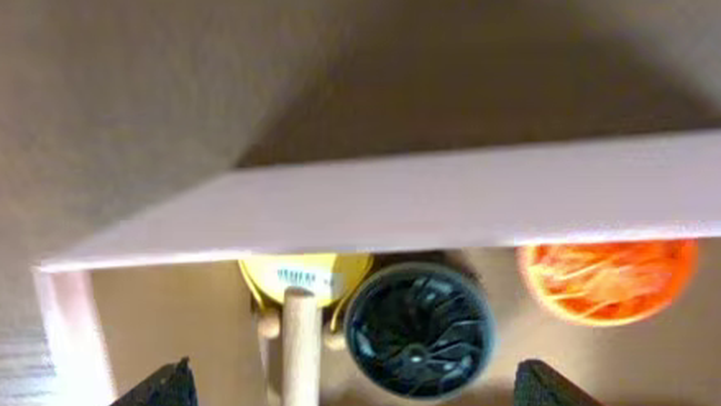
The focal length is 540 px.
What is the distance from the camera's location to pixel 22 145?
222 mm

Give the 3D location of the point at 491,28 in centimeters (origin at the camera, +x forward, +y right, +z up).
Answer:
(18.2, 4.5, 5.9)

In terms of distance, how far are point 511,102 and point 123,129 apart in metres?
0.150

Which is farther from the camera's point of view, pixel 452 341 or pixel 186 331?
pixel 452 341

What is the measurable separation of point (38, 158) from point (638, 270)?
0.763ft

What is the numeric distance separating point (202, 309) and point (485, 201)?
0.098 m

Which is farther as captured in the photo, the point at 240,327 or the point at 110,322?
the point at 240,327

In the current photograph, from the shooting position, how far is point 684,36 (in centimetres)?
17.2

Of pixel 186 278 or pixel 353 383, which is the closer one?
pixel 186 278

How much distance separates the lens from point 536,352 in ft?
0.672

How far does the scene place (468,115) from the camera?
18.9 centimetres

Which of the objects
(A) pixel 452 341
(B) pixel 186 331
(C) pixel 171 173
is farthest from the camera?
(C) pixel 171 173

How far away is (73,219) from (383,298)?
0.456 ft

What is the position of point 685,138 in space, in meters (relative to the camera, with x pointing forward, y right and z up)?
(0.178, 0.109, 0.022)

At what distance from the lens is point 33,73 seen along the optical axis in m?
0.214

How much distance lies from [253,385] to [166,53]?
0.134 meters

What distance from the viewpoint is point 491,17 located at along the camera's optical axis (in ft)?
0.593

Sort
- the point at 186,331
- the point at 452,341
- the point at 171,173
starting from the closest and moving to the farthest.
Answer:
the point at 186,331 → the point at 452,341 → the point at 171,173

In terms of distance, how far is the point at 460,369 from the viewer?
0.608 ft

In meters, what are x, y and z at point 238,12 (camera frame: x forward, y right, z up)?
(0.195, -0.045, 0.070)

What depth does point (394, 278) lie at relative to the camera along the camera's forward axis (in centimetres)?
18.3

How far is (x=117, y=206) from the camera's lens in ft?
0.724
